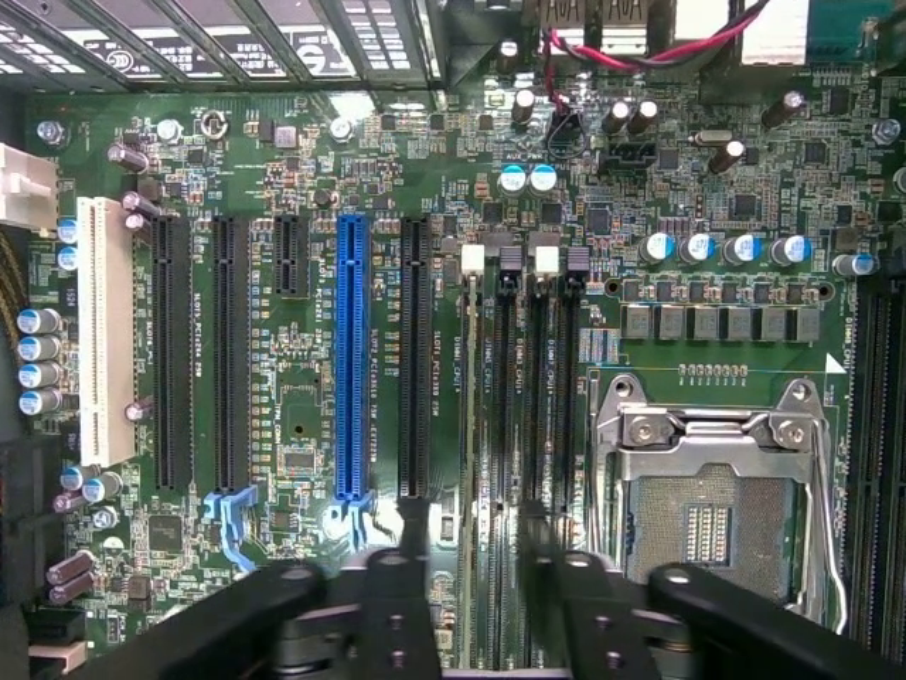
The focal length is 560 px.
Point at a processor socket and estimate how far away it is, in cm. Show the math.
Location: (707, 510)
Endpoints: (595, 497), (832, 505)
Span in pixels = √((832 − 595)² + (505 − 497)²) = 237 px
True span ≈ 7.3 cm
Depth = focal length × true span ÷ span in pixels = 560 × 7.3 ÷ 237 = 17.2 cm
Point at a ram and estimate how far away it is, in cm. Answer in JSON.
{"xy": [470, 456], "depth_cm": 18.3}
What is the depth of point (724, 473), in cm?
17.7
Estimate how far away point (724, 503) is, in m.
0.178
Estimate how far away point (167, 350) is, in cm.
18.3
